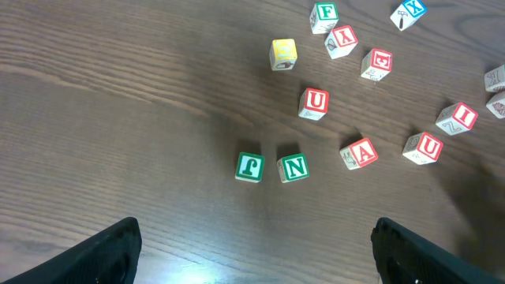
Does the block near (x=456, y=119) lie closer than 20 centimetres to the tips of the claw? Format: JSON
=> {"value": false}
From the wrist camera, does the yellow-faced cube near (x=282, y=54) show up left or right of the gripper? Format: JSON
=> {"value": "right"}
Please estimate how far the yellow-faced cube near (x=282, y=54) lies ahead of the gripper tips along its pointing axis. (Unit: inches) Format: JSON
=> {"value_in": 11.5}
